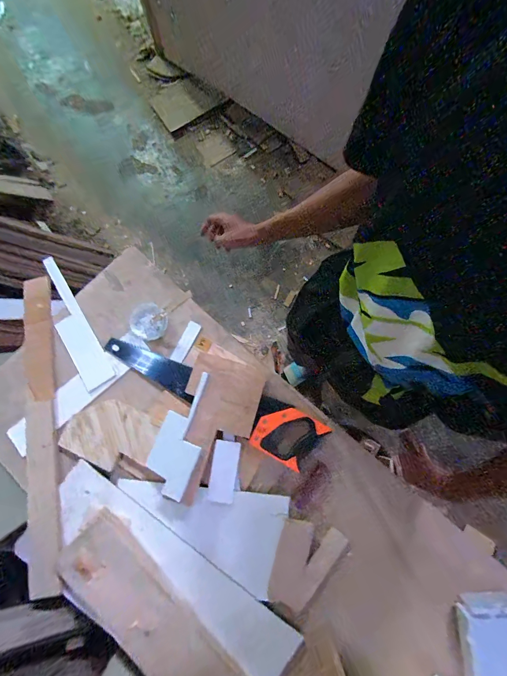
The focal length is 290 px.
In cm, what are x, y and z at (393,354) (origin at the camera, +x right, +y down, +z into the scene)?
(16.5, 2.0, 34.0)

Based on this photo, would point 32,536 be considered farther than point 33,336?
No

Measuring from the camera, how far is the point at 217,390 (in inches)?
24.92

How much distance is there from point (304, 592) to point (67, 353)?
71.9 cm

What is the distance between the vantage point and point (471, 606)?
22.18 inches

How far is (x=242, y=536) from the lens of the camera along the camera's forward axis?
23.23 inches

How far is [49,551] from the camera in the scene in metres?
0.56

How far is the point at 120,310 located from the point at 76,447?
0.32 metres

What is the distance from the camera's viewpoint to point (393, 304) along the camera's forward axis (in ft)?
1.00

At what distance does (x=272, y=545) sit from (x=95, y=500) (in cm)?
37.3

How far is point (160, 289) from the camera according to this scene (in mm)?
722

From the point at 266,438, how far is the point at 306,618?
0.36m

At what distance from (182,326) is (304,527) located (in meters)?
0.51

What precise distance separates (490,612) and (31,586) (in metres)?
0.87

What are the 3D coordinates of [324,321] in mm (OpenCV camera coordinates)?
(152, -35, 615)

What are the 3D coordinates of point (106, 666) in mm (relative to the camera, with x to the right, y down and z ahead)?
(-307, 689, 603)

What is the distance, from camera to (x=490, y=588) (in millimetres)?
586

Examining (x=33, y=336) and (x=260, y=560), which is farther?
(x=33, y=336)

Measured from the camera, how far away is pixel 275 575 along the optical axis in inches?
22.89

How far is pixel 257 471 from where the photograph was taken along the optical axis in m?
0.61

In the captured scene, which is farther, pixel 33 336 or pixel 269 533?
pixel 33 336
